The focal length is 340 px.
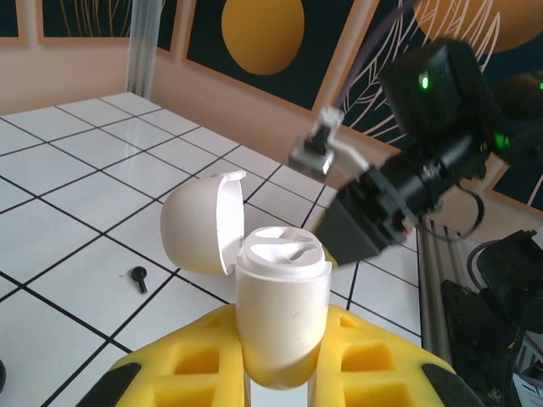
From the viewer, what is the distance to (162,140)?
63.1cm

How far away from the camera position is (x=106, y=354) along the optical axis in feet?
0.937

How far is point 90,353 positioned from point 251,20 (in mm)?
646

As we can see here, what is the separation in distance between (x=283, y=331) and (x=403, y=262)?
53.4 cm

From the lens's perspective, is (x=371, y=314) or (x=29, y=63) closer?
(x=371, y=314)

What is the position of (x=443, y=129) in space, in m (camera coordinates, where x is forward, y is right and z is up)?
(0.280, 0.146, 0.064)

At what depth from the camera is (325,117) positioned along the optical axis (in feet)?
0.980

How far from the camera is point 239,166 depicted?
0.643 meters

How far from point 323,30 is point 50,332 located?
2.102 ft

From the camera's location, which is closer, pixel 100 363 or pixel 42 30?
pixel 100 363

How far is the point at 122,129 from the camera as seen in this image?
615 millimetres

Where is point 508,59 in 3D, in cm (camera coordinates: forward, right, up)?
(56.0, 40.2, 24.6)

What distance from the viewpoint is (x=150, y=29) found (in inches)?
28.89

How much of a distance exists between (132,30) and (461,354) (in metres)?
0.841

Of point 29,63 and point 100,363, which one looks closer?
point 100,363

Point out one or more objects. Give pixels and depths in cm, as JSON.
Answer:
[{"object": "white rounded plastic charging case", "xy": [280, 314], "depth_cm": 6.6}]

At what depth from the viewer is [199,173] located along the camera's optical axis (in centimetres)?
57.6

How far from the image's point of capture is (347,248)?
0.272 metres
